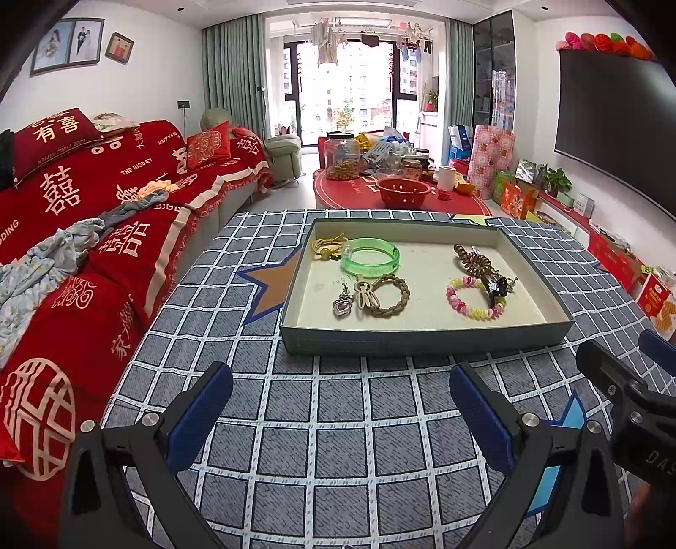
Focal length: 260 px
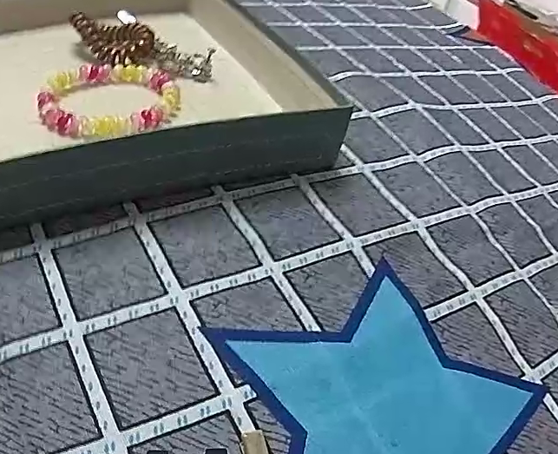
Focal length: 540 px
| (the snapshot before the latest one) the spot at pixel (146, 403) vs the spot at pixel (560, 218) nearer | the spot at pixel (146, 403) |
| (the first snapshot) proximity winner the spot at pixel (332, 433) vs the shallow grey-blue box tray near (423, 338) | the spot at pixel (332, 433) |
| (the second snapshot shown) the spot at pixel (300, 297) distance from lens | 19.9 centimeters |
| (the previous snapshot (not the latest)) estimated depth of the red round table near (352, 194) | 93.4 centimeters |
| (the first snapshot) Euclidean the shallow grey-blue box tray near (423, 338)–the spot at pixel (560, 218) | 219.2 centimeters |
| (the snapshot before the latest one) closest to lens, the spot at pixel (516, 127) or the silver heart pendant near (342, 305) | the silver heart pendant near (342, 305) |
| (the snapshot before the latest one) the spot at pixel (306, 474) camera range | 13.9 centimeters |
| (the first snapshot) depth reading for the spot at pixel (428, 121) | 345.8 centimeters |
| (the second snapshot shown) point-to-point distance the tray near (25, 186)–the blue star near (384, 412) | 15.2 centimeters |
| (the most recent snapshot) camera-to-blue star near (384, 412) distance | 17.0 centimeters |
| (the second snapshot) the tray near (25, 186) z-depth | 18.3 centimeters |
